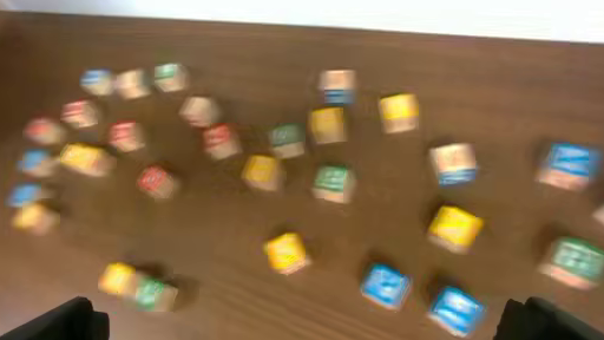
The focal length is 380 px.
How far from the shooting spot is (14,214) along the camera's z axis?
22.36 inches

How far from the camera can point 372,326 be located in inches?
14.91

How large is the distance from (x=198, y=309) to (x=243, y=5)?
46.8 centimetres

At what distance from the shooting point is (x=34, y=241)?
532 millimetres

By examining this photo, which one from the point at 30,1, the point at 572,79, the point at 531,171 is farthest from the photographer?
the point at 30,1

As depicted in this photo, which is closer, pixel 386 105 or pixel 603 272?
pixel 603 272

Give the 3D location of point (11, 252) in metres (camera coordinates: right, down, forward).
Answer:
(-0.427, 0.120, 0.533)

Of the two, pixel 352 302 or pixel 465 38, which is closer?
pixel 352 302

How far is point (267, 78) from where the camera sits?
57.9 cm

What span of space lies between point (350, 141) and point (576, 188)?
242 mm

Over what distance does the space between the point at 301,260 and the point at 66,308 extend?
345 millimetres

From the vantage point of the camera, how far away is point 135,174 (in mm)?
550

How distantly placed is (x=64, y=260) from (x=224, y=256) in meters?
0.24

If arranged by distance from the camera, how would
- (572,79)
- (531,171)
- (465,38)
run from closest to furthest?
(531,171)
(572,79)
(465,38)

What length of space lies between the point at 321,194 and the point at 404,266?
0.401ft

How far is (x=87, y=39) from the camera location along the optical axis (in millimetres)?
752

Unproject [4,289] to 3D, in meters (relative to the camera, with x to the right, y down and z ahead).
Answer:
(-0.416, 0.167, 0.504)

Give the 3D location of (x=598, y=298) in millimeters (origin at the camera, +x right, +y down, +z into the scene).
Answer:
(265, 115, 349)

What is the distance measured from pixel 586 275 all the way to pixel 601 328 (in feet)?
0.16

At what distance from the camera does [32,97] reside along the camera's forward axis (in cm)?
70.5

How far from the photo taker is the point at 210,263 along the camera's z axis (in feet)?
1.48

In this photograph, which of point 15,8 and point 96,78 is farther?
point 15,8

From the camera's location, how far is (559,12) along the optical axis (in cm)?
46.1
